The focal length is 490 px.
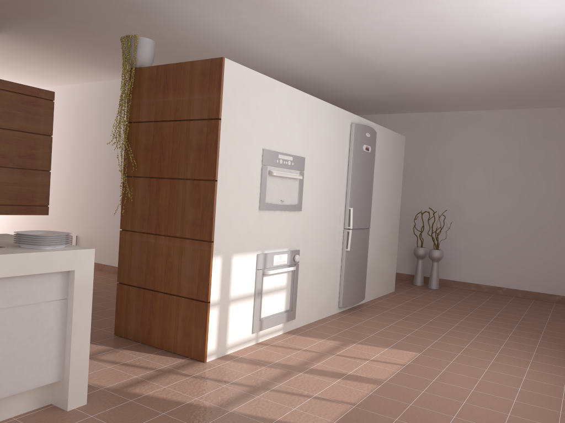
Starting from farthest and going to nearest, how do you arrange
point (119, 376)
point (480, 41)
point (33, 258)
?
point (480, 41) → point (119, 376) → point (33, 258)

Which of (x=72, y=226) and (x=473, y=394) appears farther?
(x=72, y=226)

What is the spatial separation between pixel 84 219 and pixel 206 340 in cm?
411

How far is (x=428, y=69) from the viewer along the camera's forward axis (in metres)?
4.92

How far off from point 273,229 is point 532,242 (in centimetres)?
425

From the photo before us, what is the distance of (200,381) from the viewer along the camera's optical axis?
2.89 meters

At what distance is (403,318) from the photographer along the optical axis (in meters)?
4.85

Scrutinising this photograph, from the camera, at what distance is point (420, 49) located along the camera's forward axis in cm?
431

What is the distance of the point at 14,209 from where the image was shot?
4479 mm

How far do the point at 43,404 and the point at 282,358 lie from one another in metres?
1.53

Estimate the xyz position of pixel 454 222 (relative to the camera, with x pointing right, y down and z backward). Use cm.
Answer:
(244, 16, -694)

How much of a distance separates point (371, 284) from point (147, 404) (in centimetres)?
353

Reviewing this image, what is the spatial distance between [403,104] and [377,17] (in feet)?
10.5

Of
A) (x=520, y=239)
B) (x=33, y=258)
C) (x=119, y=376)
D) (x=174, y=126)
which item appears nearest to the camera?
(x=33, y=258)

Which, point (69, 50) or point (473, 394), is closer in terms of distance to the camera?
point (473, 394)

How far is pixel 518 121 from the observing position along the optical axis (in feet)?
21.4

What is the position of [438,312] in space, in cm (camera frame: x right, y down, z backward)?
(167, 108, -524)

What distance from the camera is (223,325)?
335cm

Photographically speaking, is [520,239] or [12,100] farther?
[520,239]

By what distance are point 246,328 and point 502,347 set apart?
213 centimetres

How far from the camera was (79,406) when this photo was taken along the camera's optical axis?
2.46 m

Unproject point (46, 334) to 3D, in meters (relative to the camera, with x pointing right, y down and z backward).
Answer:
(-1.12, 0.58, -2.32)

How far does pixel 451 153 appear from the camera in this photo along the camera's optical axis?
6.97 m
